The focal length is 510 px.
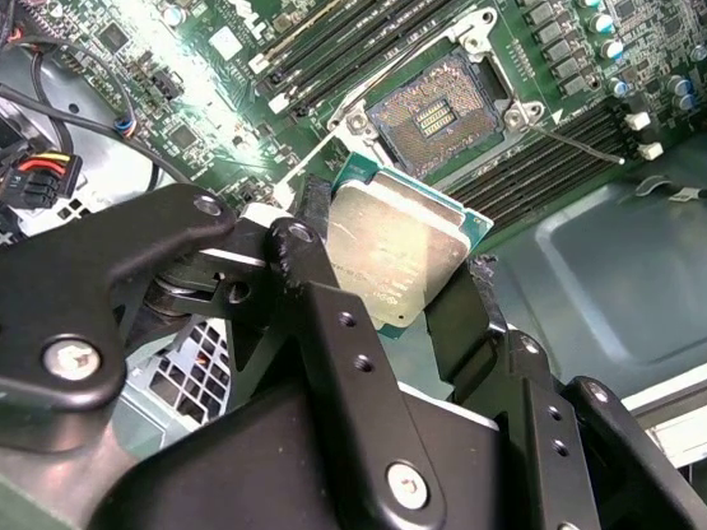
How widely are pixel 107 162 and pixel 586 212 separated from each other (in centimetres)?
29.0

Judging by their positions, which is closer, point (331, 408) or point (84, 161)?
point (331, 408)

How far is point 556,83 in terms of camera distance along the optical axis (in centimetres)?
26.7

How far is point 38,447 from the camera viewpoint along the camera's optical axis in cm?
6.0

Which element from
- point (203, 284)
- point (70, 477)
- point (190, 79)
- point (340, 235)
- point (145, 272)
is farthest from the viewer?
point (190, 79)

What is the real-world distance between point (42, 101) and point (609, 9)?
294 mm

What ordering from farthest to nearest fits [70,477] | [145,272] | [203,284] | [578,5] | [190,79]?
[190,79] → [578,5] → [203,284] → [145,272] → [70,477]

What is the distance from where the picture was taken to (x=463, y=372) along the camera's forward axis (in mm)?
128

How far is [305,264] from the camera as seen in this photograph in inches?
4.03

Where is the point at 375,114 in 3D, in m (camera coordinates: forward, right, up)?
(0.274, 0.012, 0.082)

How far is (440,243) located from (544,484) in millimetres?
80

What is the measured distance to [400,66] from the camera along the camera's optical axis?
24.0 cm

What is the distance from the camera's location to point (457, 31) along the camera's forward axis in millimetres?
254

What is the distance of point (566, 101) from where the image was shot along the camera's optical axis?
0.272m

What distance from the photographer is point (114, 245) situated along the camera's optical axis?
8.3cm

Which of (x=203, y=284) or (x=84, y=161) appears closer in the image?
(x=203, y=284)

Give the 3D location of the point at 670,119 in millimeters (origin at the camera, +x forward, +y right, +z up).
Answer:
(276, 175, 81)

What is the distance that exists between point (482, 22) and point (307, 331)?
226 mm

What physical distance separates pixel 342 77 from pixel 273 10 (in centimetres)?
4.6

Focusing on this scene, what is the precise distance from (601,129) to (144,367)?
0.290m

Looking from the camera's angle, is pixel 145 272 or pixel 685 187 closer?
pixel 145 272

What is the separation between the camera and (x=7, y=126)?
230mm

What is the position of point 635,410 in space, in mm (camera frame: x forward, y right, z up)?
(182, 103, -53)
